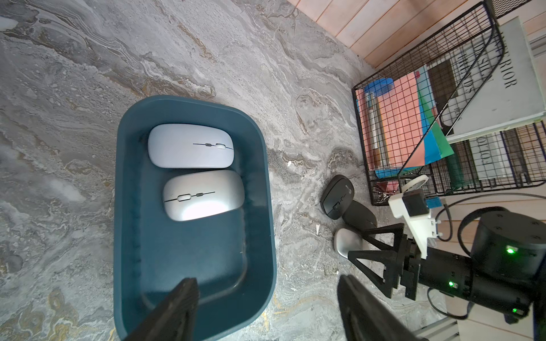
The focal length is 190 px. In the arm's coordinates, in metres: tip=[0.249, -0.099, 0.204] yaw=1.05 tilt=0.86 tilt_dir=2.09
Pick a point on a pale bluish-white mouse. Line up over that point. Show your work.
Pale bluish-white mouse: pixel (190, 146)
Spot straight below the gripper: (194, 246)
Offset right in the picture ≈ -0.021 m
Offset up in the picture ≈ 0.121 m
Picture right, in the arm's axes = (cos(yaw), sin(yaw)) = (cos(1.05), sin(1.05)) = (0.498, 0.867)
Picture up, in the arm's axes = (-sin(yaw), cos(yaw)) = (-0.867, 0.498)
Move = offset right · picture right + offset up · picture up = -0.021 · (0.498, 0.867) + 0.121 · (-0.867, 0.498) = (-0.115, 0.042) m
Goal = tip + move = (0.249, -0.099) + (-0.115, 0.042) = (0.134, -0.057) m
Distance to move = √((-0.115)² + 0.042²) = 0.122 m
Lined up to begin with (within 0.02 m)? 0.122 ≥ 0.02, so no
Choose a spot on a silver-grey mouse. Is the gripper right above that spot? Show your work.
Silver-grey mouse: pixel (204, 195)
Spot straight below the gripper: (194, 246)
Offset right in the picture ≈ 0.002 m
Offset up in the picture ≈ 0.061 m
Picture right, in the arm's axes = (cos(yaw), sin(yaw)) = (cos(1.05), sin(1.05)) = (0.498, 0.867)
Picture up, in the arm's axes = (-sin(yaw), cos(yaw)) = (-0.867, 0.498)
Move = offset right · picture right + offset up · picture up = 0.002 · (0.498, 0.867) + 0.061 · (-0.867, 0.498) = (-0.052, 0.032) m
Goal = tip + move = (0.249, -0.099) + (-0.052, 0.032) = (0.197, -0.067) m
Distance to move = √((-0.052)² + 0.032²) = 0.061 m
Lined up (within 0.02 m)? 0.061 ≥ 0.02, so no
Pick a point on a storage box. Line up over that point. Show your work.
Storage box: pixel (192, 107)
Spot straight below the gripper: (194, 246)
Offset right in the picture ≈ -0.026 m
Offset up in the picture ≈ 0.158 m
Picture right, in the arm's axes = (cos(yaw), sin(yaw)) = (cos(1.05), sin(1.05)) = (0.498, 0.867)
Picture up, in the arm's axes = (-sin(yaw), cos(yaw)) = (-0.867, 0.498)
Move = offset right · picture right + offset up · picture up = -0.026 · (0.498, 0.867) + 0.158 · (-0.867, 0.498) = (-0.150, 0.056) m
Goal = tip + move = (0.249, -0.099) + (-0.150, 0.056) = (0.099, -0.043) m
Distance to move = √((-0.150)² + 0.056²) = 0.160 m
Lined up to begin with (within 0.02 m)? 0.160 ≥ 0.02, so no
